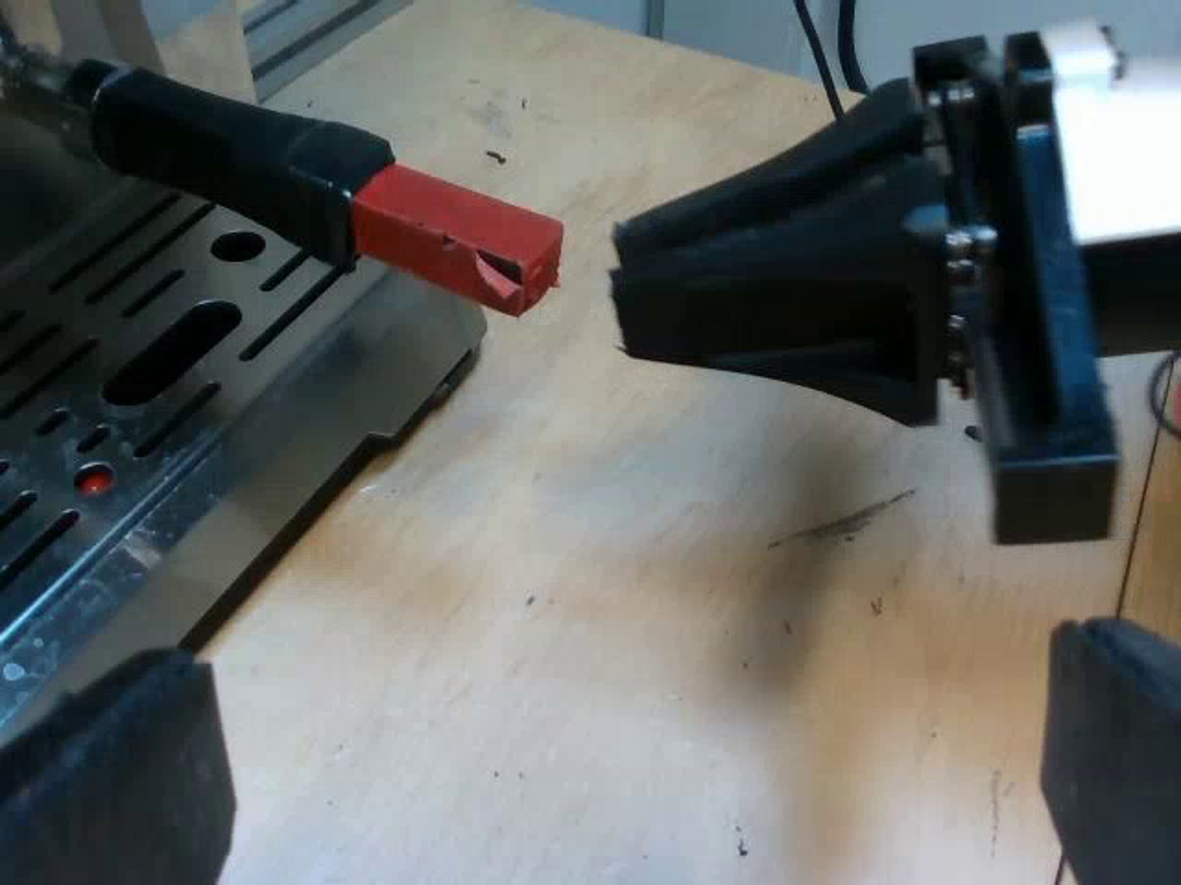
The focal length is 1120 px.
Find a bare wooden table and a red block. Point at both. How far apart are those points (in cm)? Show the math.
Bare wooden table: pixel (609, 609), depth ≈ 37.1 cm
Red block: pixel (453, 236), depth ≈ 25.3 cm
Offset in the image plane ≈ 10.5 cm
Depth offset = 37.1 - 25.3 = 11.8 cm
Total distance = √(offset in the image plane² + depth offset²) = √(10.5² + 11.8²) = 15.8 cm
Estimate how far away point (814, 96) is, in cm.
62.3
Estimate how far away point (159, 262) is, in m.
0.397
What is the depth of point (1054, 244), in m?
0.215
